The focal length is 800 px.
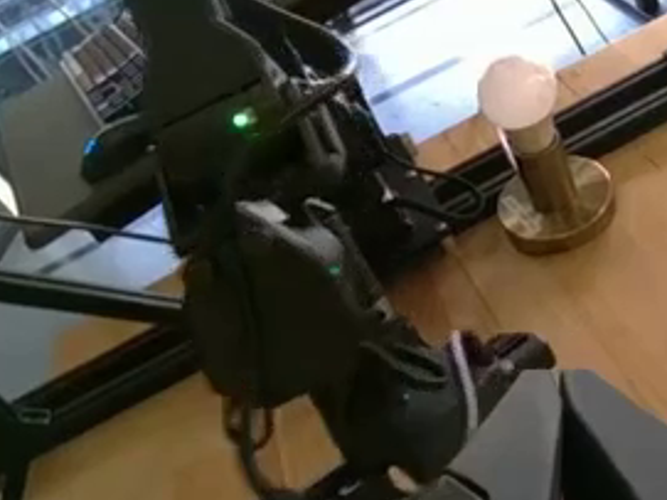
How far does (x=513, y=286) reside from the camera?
614 millimetres

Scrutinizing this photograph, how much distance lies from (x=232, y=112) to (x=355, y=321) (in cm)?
12.2

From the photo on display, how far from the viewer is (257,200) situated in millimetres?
363

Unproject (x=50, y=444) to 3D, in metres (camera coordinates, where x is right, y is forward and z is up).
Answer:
(-0.238, 0.748, -0.169)

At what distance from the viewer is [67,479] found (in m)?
0.705

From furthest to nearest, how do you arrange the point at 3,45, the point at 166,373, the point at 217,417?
1. the point at 3,45
2. the point at 166,373
3. the point at 217,417

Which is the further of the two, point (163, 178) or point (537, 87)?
point (537, 87)

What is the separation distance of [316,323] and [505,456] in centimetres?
23.2

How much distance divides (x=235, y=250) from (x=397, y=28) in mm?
3199

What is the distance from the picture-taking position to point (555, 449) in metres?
0.076

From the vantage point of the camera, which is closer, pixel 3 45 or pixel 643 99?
pixel 643 99

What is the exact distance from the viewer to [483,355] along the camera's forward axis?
1.206 ft

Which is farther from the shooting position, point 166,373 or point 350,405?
point 166,373

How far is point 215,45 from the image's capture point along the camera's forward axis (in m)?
0.385

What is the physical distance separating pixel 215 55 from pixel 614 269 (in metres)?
0.338

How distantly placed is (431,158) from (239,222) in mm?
510

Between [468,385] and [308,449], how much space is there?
10.68 inches

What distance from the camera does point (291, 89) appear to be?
38.1cm

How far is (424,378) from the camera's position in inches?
13.87

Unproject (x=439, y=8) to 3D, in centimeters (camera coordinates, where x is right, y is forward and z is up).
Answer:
(44.9, 332.8, 100.8)

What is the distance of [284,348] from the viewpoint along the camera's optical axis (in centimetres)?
30.9

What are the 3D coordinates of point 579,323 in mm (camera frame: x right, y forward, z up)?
(175, 549, -53)

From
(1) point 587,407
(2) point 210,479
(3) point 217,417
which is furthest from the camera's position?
(3) point 217,417
